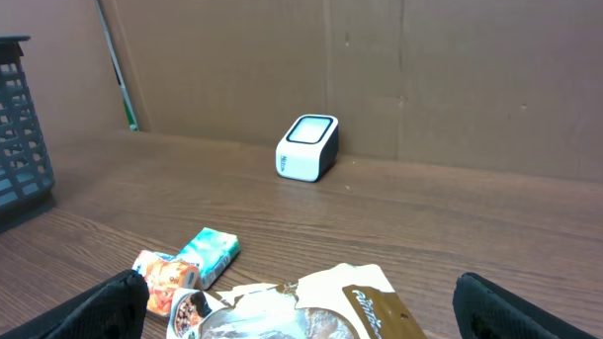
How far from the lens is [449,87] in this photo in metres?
0.544

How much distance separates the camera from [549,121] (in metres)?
0.496

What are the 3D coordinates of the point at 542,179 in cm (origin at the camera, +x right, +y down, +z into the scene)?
(39.2, 1.6, 51.6)

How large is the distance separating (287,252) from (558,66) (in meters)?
0.475

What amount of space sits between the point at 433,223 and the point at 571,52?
31.9cm

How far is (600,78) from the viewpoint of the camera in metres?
0.449

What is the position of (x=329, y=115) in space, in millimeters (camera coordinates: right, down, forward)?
(59, -114, 673)

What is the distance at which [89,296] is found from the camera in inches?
2.87

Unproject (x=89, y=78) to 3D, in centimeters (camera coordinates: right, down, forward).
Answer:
(-64.3, -27.6, 96.7)

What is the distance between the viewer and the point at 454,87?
1.773ft

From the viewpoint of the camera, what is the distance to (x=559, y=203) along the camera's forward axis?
45.1 centimetres

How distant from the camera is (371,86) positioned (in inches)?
23.90

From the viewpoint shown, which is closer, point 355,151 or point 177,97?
point 355,151

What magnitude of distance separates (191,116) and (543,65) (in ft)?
2.576

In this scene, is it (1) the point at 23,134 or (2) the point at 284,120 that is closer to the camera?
(1) the point at 23,134

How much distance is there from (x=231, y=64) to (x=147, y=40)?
0.289 m

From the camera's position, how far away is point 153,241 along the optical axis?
44.8cm

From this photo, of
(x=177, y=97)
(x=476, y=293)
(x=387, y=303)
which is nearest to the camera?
(x=476, y=293)

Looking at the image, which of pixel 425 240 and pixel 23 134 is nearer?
pixel 425 240

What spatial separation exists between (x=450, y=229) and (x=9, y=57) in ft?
2.205

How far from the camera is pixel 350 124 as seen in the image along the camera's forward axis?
65.8 centimetres

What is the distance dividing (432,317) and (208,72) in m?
0.718

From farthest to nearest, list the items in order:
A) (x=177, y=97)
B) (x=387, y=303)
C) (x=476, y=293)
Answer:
(x=177, y=97), (x=387, y=303), (x=476, y=293)
